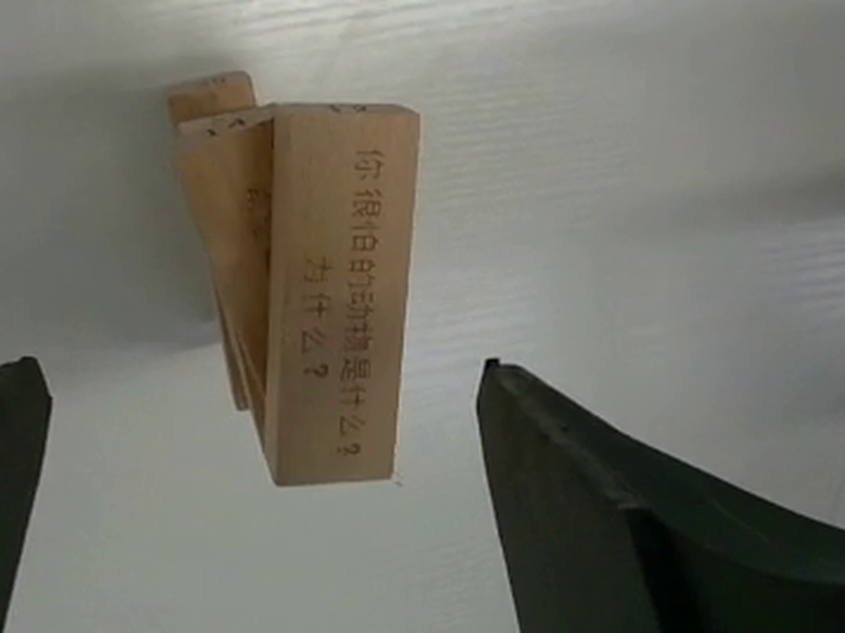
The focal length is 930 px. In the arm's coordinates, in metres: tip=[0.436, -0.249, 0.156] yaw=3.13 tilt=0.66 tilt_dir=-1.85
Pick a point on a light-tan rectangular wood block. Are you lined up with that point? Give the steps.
Light-tan rectangular wood block: at (345, 159)
Spot straight below the gripper: (228, 317)
Gap right in the image ≈ 0.020 m
Gap up in the image ≈ 0.032 m
Image right, in the arm's axes = (cos(yaw), sin(yaw)) = (cos(3.13), sin(3.13)) = (-1.000, 0.012)
Image up, in the arm's axes = (-sin(yaw), cos(yaw)) = (-0.012, -1.000)
Move = gap right * image right + gap up * image up = 0.020 * (-1.000, 0.012) + 0.032 * (-0.012, -1.000) = (-0.020, -0.032) m
Target = tip + move = (0.436, -0.249) + (-0.020, -0.032) = (0.416, -0.281) m
Length of the move = sqrt((-0.020)^2 + (-0.032)^2) = 0.038 m
Lined up (within 0.02 m)? 0.038 >= 0.02, so no
